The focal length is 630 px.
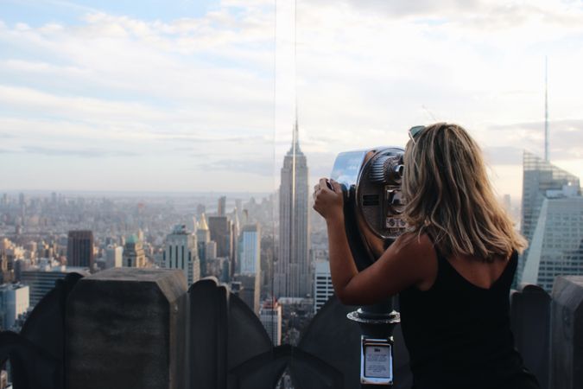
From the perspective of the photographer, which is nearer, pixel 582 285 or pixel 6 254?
pixel 582 285

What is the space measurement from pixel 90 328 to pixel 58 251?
344 cm

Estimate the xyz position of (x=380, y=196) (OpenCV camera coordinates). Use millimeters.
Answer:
(352, 9, 2510)

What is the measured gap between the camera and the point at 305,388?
3.49 meters

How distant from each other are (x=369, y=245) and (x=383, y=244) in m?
0.07

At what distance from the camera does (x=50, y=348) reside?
3609mm

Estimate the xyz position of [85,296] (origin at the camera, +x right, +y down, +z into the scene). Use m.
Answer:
(-1.08, 0.54, 3.34)

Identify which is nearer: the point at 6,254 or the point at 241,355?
the point at 241,355

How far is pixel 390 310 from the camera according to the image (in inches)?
102

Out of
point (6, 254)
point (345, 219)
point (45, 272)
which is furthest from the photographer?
point (6, 254)

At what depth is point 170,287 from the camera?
3383mm

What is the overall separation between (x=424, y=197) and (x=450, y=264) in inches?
8.8

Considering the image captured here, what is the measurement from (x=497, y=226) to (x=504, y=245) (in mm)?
80

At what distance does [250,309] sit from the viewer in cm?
362

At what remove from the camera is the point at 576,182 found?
10664 mm

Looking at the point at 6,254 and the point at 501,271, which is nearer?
the point at 501,271

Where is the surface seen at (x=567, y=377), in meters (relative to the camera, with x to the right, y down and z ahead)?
(1.39, 0.92, 3.18)

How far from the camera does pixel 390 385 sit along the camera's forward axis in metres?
2.57

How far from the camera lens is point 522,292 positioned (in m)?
3.44

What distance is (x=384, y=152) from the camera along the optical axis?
8.27 feet

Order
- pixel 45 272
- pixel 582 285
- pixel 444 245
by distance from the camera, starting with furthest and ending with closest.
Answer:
pixel 45 272 → pixel 582 285 → pixel 444 245

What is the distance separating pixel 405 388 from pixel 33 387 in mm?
2102

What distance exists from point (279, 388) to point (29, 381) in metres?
1.42
